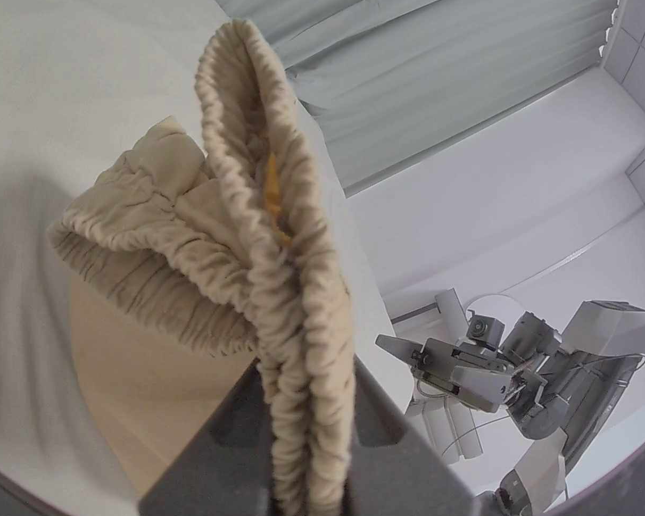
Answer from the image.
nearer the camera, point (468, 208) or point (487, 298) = Point (468, 208).
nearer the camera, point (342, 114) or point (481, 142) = Point (342, 114).
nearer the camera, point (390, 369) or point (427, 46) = Point (390, 369).
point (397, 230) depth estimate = 2.1 m.
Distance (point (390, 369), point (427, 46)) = 1.5 m.
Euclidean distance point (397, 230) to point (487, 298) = 1.1 m.
